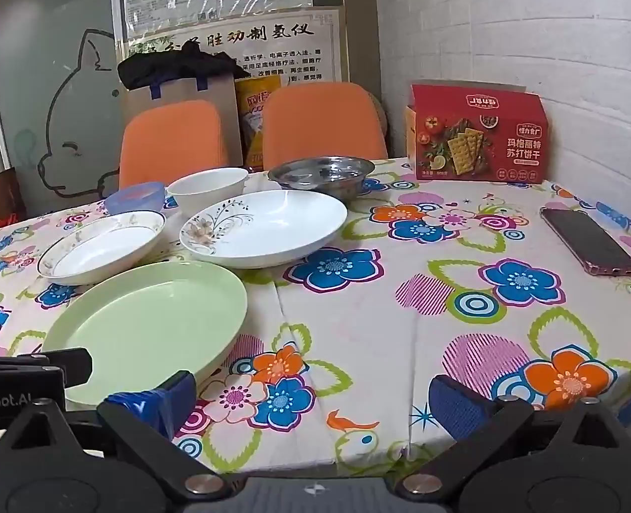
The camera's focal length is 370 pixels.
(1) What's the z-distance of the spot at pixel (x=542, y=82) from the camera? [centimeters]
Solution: 51.8 cm
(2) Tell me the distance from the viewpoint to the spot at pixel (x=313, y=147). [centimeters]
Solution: 109.6 cm
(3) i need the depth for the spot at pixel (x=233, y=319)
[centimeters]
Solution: 28.8 cm
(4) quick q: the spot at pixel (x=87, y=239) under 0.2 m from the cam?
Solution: No
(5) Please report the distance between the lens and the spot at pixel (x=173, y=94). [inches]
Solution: 48.4 in
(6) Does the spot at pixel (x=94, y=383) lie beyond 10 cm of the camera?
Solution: Yes
